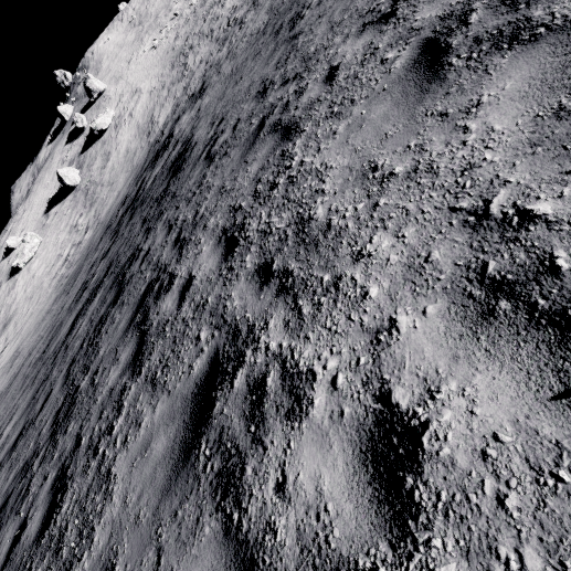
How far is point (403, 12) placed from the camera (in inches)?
195

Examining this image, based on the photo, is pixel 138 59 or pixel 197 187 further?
pixel 138 59

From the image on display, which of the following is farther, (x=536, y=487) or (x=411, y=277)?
(x=411, y=277)

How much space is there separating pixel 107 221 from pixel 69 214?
14510mm

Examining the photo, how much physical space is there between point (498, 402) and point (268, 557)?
4.83ft

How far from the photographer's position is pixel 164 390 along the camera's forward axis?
393 centimetres

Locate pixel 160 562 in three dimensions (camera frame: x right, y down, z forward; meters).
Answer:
(-0.89, 1.98, 2.46)

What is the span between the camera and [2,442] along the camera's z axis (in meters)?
9.48

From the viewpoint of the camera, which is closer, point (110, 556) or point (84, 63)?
point (110, 556)

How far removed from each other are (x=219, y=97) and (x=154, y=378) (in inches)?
539

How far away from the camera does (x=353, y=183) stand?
3422mm

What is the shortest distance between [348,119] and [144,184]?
55.0ft

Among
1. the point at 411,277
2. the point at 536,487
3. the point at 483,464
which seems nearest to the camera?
the point at 536,487

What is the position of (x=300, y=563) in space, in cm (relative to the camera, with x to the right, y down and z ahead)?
(8, 143, 177)

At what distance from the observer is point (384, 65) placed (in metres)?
4.43

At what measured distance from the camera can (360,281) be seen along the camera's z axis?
2622 mm

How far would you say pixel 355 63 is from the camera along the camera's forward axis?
5.25 m

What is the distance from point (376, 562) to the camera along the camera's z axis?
1548mm

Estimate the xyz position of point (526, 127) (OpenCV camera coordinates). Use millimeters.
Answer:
(1558, -1018, 2322)

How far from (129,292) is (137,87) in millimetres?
42913

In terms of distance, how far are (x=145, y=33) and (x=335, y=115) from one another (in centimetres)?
6264

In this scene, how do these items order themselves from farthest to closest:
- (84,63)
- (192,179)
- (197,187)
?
(84,63) → (192,179) → (197,187)

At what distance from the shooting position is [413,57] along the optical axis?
13.1 ft
